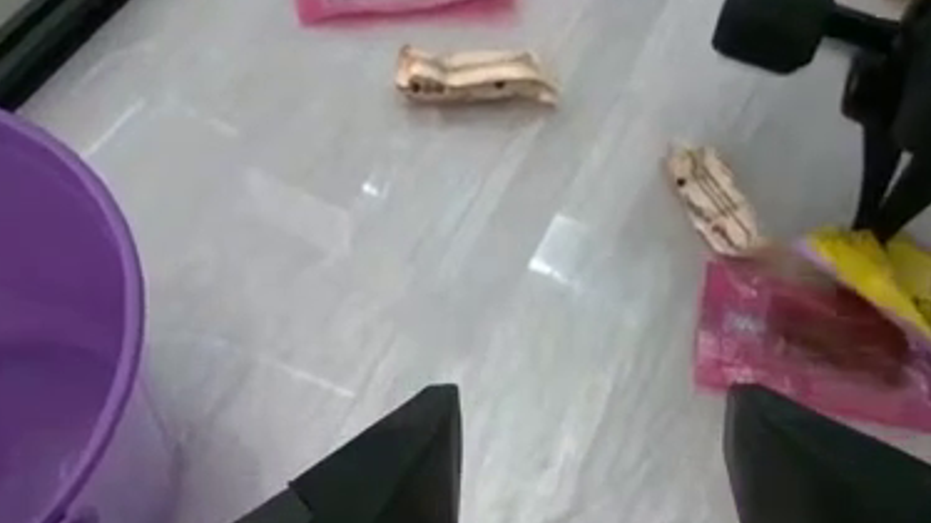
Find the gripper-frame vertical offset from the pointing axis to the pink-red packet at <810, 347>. Down: 8.1 cm.
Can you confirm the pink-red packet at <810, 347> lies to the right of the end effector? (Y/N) Y.
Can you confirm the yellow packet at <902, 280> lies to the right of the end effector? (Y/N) Y.
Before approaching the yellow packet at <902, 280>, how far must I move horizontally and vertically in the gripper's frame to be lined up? Right: 15.6 cm; down: 5.9 cm.
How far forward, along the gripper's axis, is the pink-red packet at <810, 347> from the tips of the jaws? About 21.5 cm.
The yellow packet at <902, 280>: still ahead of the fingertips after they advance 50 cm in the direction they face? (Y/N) N.
